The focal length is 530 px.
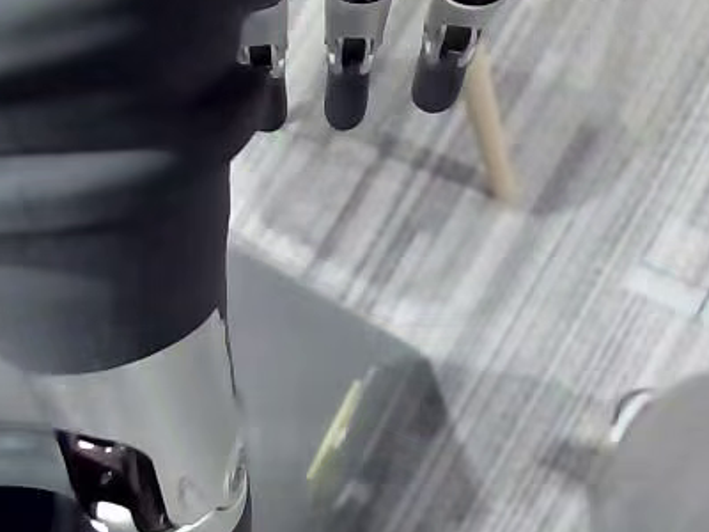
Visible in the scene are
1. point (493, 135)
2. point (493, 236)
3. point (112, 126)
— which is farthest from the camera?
point (493, 236)

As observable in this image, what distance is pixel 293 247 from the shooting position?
2.294 ft

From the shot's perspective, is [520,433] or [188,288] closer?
[188,288]

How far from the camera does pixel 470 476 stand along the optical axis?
553 mm

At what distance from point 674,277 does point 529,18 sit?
1.137ft

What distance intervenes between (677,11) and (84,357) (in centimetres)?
72.7

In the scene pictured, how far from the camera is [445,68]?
16.3 centimetres

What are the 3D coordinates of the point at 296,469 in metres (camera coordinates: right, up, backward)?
(-0.048, -0.165, -0.442)

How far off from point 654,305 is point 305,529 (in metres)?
0.39

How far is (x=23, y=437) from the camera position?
8.38 inches

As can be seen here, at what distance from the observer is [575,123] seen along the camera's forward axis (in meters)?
0.62

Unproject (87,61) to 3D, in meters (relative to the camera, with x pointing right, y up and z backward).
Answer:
(-0.020, 0.016, -0.038)

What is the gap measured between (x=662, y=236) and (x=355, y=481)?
39.0cm

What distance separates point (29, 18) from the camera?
1.42 inches

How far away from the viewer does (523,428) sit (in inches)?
21.62

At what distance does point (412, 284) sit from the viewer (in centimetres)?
62.9

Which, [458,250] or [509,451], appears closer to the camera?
[509,451]

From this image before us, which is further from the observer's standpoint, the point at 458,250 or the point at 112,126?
the point at 458,250

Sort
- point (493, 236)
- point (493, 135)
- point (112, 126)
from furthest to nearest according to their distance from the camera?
point (493, 236) > point (493, 135) > point (112, 126)

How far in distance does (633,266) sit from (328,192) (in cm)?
35.0

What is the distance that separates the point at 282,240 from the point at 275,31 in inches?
23.33

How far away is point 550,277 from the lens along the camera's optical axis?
58.0cm

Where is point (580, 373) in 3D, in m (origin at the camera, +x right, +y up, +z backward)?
(0.212, -0.102, -0.546)
